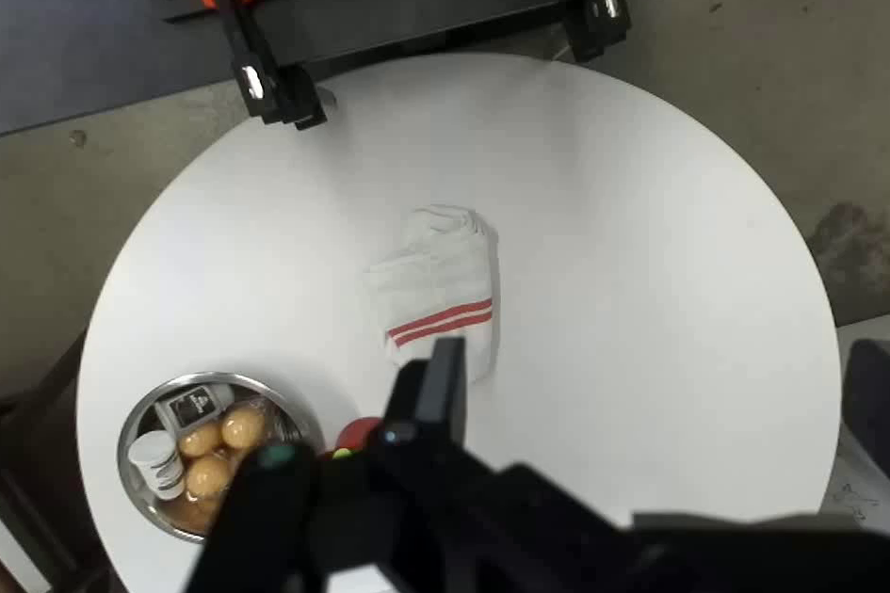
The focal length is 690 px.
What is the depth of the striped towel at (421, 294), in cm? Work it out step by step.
Physical size ~ 14.3 cm
Edge pixels: (368, 294), (499, 294)
Apparent size = 499 - 368 = 131 px
Distance = focal length * physical size / apparent size = 690 * 14.3 / 131 = 75.3 cm
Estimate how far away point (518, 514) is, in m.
0.090
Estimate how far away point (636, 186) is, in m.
0.765
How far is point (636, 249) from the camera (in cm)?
78.4
